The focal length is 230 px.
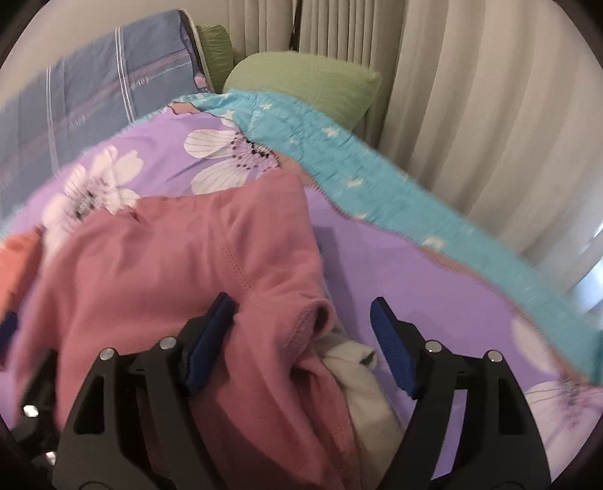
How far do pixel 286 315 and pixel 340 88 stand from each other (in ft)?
1.46

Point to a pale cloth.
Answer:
(362,385)

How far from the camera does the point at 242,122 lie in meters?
0.30

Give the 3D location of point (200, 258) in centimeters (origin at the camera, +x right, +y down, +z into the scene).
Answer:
(-5.2, 1.0, 11.1)

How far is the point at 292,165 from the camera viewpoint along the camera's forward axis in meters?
0.24

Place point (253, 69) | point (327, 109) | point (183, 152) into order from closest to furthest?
point (183, 152)
point (327, 109)
point (253, 69)

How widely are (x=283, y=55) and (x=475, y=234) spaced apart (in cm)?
61.3

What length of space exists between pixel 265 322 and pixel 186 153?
0.842ft

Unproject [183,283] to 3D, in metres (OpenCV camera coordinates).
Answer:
(-0.059, 0.022, 0.103)

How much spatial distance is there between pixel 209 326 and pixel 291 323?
32 millimetres

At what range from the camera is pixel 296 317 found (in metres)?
0.08

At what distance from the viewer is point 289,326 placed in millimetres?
81

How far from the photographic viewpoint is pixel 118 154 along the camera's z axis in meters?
0.27

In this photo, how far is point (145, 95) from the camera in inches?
19.03

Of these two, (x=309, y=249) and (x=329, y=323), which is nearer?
(x=329, y=323)

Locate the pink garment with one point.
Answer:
(170, 264)

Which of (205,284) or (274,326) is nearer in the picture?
(274,326)

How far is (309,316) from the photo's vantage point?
8.6 centimetres

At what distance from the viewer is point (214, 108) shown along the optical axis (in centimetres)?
34.2
